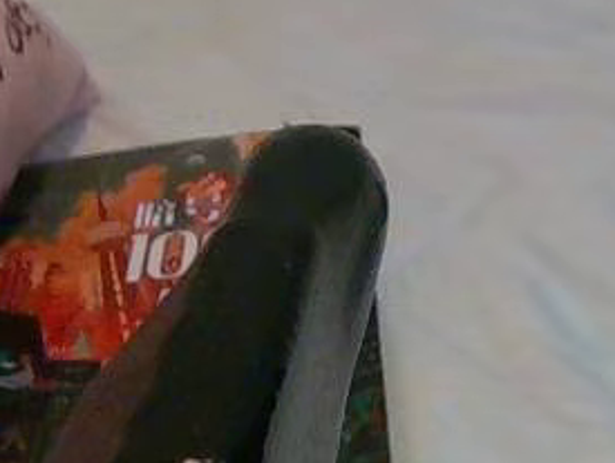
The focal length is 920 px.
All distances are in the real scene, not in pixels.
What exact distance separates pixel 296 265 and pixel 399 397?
23.4cm

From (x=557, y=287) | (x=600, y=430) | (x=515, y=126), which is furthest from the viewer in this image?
(x=515, y=126)

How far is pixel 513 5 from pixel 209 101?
18.4 centimetres

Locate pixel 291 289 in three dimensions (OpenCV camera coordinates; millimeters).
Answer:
(-1, 4, 72)

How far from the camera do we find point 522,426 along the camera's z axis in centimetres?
28.7

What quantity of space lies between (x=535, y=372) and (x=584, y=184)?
0.342ft

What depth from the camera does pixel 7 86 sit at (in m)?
0.365

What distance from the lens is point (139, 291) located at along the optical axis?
0.339 meters

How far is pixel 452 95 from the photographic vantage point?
0.435 meters

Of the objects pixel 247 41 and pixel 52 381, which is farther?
pixel 247 41

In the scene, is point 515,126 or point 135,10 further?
point 135,10

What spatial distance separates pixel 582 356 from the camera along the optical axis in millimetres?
304

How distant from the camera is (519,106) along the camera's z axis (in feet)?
1.387

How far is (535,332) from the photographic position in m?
0.314

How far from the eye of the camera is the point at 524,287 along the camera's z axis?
1.084 ft

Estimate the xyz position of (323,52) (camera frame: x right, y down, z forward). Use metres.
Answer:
(0.008, -0.093, 0.476)

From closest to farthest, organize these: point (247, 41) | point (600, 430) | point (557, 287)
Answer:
point (600, 430)
point (557, 287)
point (247, 41)

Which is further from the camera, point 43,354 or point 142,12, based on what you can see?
point 142,12

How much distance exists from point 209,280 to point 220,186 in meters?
0.305

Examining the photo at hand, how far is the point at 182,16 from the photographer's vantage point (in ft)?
1.709

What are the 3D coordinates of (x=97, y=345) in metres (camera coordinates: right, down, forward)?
(-0.067, 0.036, 0.325)

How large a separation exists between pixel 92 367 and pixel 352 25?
25.5 cm

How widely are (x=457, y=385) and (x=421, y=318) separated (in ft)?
0.103
